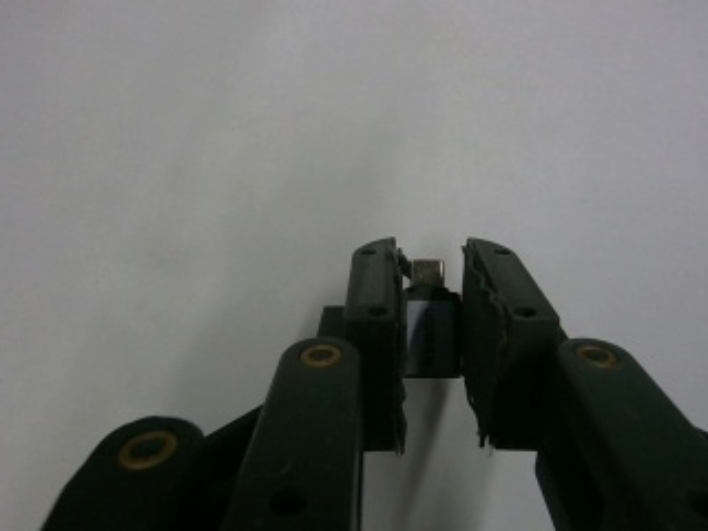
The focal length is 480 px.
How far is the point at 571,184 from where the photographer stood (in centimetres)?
13.5

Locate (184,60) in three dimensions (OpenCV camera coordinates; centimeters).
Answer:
(-5.3, -6.5, 15.6)

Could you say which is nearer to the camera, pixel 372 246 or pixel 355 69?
pixel 372 246

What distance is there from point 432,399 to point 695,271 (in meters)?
0.081

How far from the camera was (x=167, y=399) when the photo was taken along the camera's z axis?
4.84 inches

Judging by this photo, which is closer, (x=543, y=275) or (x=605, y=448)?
(x=605, y=448)

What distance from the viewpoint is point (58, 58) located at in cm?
15.9

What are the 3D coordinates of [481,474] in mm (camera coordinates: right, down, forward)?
(31, 50, 113)

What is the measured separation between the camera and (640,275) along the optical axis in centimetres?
12.6

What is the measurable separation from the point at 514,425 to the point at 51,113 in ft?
0.518

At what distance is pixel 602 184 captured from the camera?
13.5cm

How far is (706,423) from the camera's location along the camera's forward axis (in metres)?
0.114

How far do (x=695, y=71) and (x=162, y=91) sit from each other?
0.168m

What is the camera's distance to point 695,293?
0.405 ft

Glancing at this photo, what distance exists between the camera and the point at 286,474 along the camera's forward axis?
0.172ft

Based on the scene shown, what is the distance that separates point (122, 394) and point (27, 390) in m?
0.024

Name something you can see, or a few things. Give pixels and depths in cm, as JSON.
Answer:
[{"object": "white table sheet", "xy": [138, 167], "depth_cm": 14.5}]
